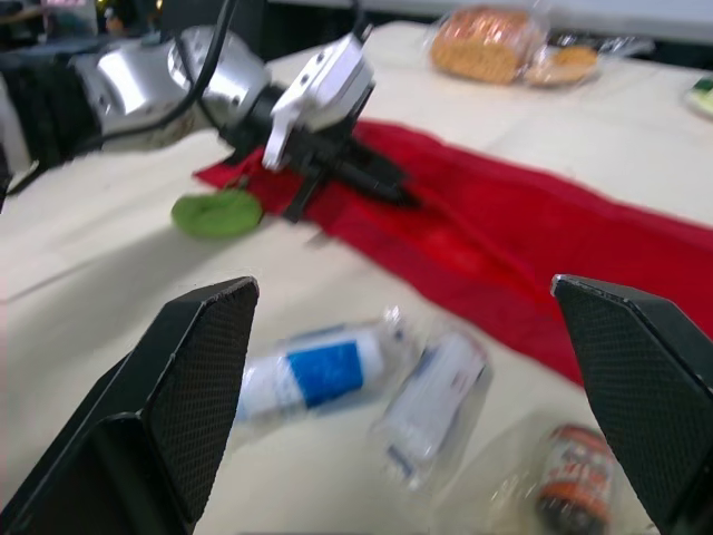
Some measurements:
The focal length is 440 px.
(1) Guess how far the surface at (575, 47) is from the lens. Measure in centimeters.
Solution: 56.2 centimeters
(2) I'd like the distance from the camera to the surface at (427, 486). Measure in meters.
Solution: 0.202 meters
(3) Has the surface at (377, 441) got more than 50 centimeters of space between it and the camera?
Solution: no
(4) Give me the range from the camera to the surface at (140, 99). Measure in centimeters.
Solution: 26.9 centimeters
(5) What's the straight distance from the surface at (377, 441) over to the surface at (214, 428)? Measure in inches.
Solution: 6.3 inches
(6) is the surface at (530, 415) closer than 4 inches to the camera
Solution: no
